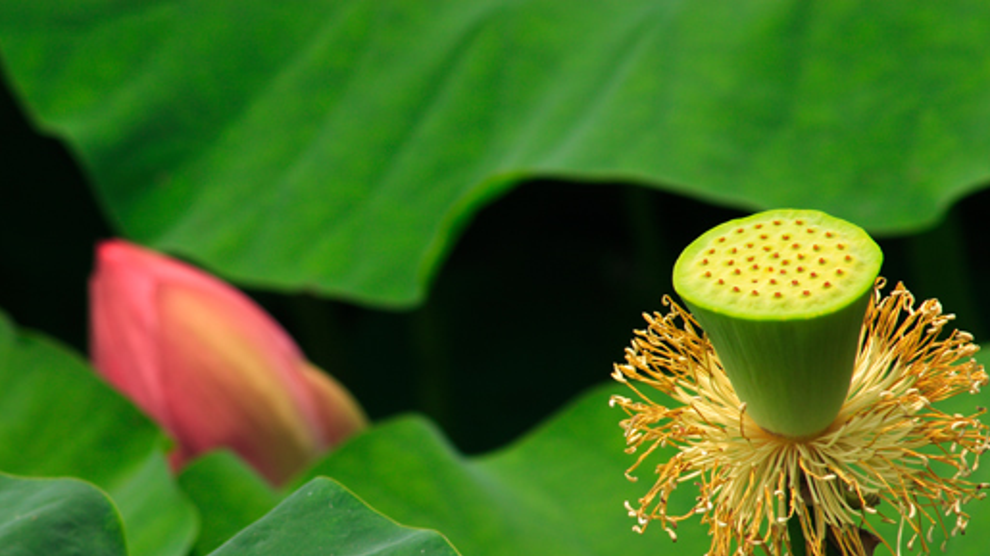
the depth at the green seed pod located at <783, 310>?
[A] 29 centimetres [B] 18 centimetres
A
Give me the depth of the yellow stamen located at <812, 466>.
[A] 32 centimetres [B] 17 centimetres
A
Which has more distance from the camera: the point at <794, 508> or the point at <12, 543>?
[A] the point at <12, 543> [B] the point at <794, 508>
A
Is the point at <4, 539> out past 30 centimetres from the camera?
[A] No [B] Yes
B
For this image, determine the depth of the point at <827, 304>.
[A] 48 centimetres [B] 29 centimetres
B
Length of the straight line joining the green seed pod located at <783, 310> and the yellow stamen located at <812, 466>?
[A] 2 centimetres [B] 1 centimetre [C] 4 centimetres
C
